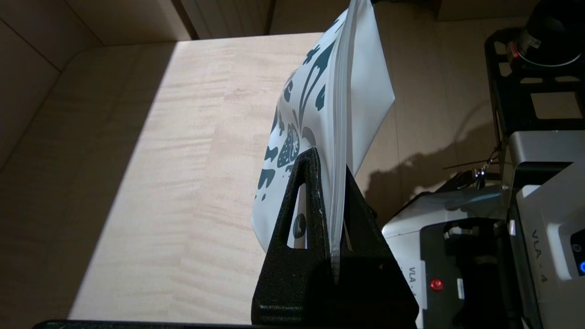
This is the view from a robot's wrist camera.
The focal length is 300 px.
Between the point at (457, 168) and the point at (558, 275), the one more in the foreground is the point at (558, 275).
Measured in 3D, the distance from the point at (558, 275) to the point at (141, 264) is 17 inches.
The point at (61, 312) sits 9 inches from the camera.
